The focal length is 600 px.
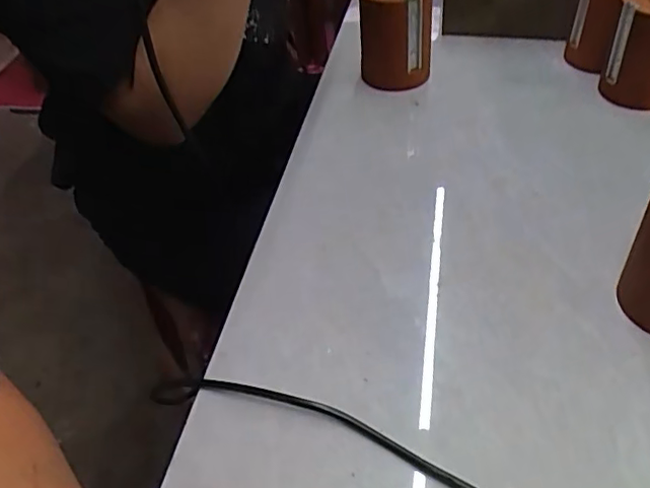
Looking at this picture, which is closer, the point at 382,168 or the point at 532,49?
the point at 382,168

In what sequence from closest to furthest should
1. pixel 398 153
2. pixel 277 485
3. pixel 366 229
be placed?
pixel 277 485, pixel 366 229, pixel 398 153

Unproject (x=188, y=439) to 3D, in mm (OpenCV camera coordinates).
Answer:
(-86, 124, 382)

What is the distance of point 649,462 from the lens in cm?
34.6

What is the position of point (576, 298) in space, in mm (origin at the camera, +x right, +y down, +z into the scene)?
(191, 42, 440)

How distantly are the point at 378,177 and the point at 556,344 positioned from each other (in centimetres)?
22.8

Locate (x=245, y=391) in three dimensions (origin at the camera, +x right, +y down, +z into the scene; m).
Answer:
(-0.052, 0.099, 0.402)

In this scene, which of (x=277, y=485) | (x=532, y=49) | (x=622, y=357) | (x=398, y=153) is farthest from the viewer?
(x=532, y=49)

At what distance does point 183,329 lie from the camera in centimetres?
86.6

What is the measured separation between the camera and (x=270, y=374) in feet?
1.347

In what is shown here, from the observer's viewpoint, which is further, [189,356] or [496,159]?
[189,356]

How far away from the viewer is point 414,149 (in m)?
0.571

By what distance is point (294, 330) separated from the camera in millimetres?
445

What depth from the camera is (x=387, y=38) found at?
25.80 inches

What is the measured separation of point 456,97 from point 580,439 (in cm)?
38.4

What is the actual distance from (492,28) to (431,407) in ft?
1.757

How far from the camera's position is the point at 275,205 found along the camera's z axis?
54.3cm

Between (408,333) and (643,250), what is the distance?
17.3 centimetres

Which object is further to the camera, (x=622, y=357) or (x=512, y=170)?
(x=512, y=170)

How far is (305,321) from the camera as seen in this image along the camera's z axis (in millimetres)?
452

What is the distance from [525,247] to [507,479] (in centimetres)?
19.9

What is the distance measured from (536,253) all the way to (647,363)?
0.398 ft

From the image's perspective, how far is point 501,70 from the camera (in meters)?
0.690
